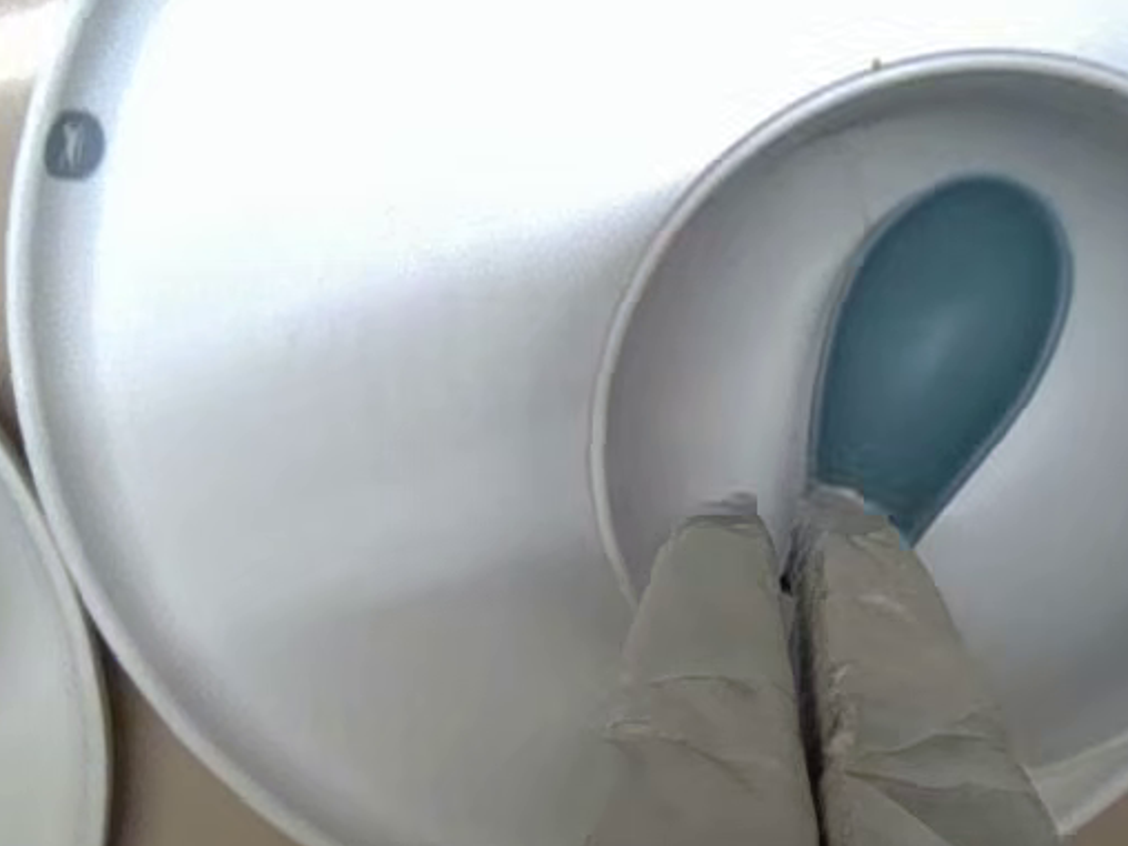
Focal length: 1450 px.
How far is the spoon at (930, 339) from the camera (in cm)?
25.4
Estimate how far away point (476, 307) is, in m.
0.266
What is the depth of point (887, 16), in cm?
25.2
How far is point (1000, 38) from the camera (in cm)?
25.4
